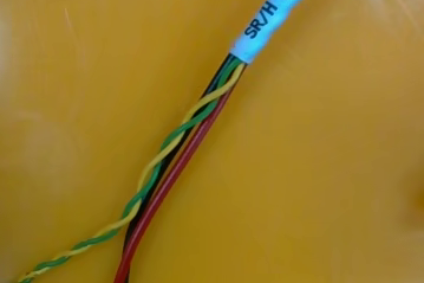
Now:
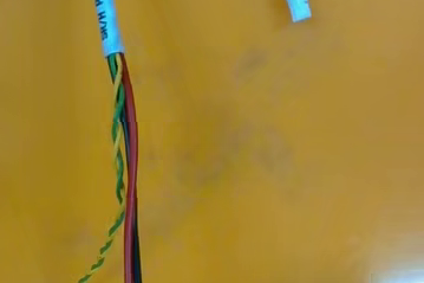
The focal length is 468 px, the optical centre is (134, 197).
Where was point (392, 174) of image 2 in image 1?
out of view
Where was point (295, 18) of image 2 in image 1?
out of view
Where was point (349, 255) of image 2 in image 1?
out of view
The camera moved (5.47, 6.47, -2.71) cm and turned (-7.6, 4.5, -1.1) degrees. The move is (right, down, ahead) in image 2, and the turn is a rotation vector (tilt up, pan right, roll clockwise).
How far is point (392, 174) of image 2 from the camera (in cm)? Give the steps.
Same point in image 1: out of view, so can't triangulate
Depth by eye ≈ 13.8 cm
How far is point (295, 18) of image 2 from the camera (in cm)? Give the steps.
Same point in image 1: out of view, so can't triangulate
Depth by eye ≈ 12.4 cm
